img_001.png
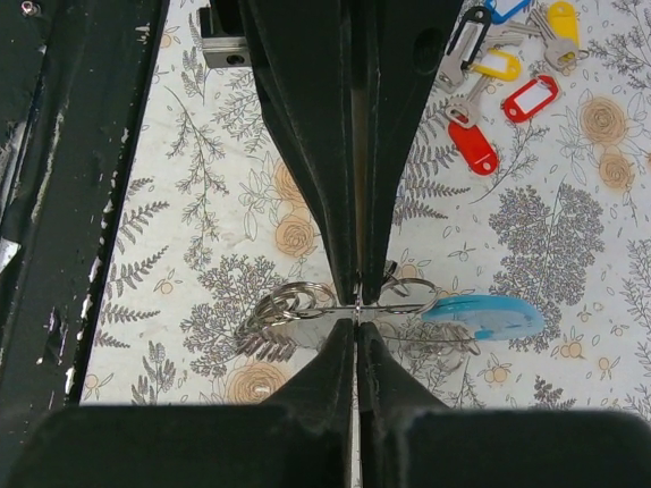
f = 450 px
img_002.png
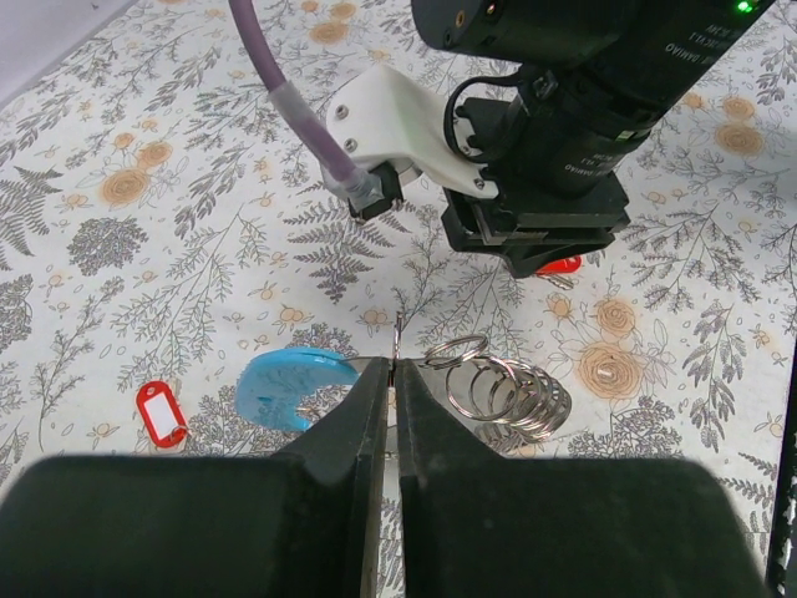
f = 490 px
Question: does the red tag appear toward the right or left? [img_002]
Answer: Left.

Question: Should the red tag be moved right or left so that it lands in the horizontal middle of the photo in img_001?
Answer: Left.

